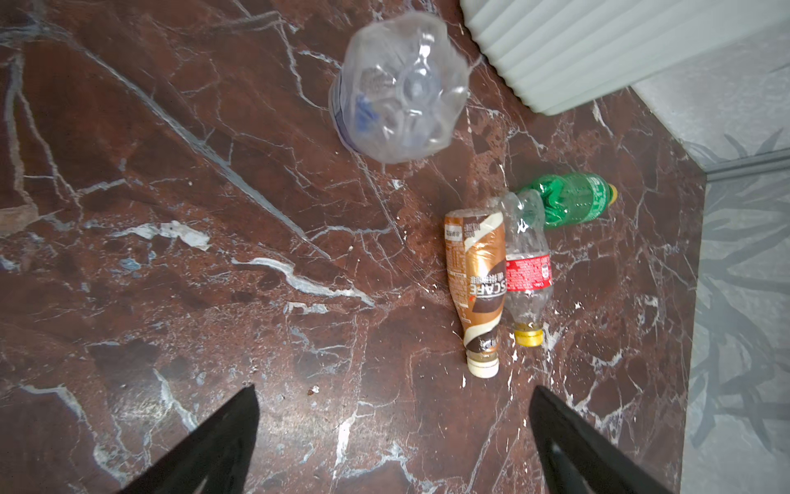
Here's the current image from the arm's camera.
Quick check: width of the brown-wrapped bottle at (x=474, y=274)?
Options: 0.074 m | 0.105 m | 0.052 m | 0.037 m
0.052 m
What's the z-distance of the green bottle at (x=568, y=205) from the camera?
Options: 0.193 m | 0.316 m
0.316 m
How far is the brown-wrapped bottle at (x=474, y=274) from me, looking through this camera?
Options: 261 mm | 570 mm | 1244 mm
261 mm
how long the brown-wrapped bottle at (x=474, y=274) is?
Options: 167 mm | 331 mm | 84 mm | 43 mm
167 mm
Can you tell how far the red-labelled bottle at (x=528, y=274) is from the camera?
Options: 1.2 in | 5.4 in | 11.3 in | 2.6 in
11.3 in
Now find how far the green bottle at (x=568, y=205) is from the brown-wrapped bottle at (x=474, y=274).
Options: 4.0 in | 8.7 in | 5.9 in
5.9 in
